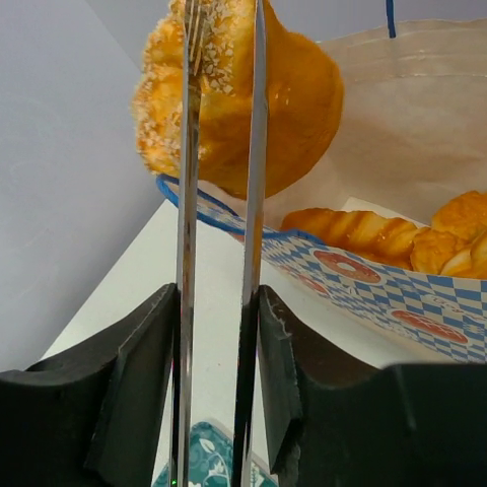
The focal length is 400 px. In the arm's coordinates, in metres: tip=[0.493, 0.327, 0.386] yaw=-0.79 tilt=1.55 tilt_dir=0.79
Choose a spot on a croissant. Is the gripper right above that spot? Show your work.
Croissant: pixel (380, 238)
Going straight down, the gripper lands at: (391, 458)
Error right in the image ≈ 0.051 m, ignoring height (the point only appears left of the landing spot because of the viewpoint)
Error up in the image ≈ 0.187 m
Image right, in the arm's axes = (cos(yaw), sin(yaw)) = (cos(-0.79), sin(-0.79)) = (0.704, -0.710)
Image up, in the arm's axes = (-sin(yaw), cos(yaw)) = (0.710, 0.704)
Move = error right × image right + error up × image up = 0.051 × (0.704, -0.710) + 0.187 × (0.710, 0.704) = (0.169, 0.095) m
Goal = tip + move = (0.493, 0.327) + (0.169, 0.095) = (0.662, 0.422) m
Distance to move = √(0.169² + 0.095²) = 0.194 m
Lined up (within 0.02 m)? 0.194 ≥ 0.02, so no
